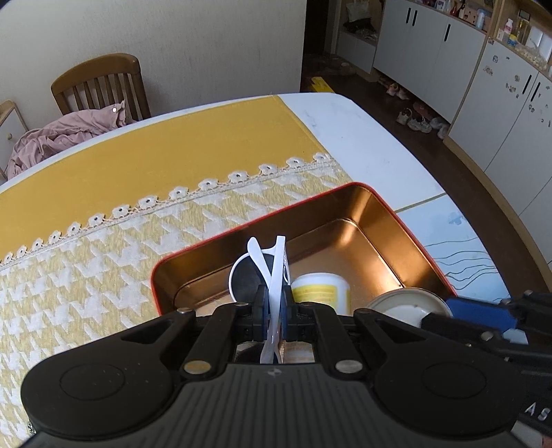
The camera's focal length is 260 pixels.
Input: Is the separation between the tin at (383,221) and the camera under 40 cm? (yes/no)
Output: Yes
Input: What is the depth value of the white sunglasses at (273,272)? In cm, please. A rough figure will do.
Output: The camera is 15 cm from the white sunglasses at (273,272).
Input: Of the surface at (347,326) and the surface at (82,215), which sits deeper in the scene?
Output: My answer is the surface at (82,215).
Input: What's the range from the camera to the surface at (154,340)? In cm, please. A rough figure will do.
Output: Looks like 8 cm.
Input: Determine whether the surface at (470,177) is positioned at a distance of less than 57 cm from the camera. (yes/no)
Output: No
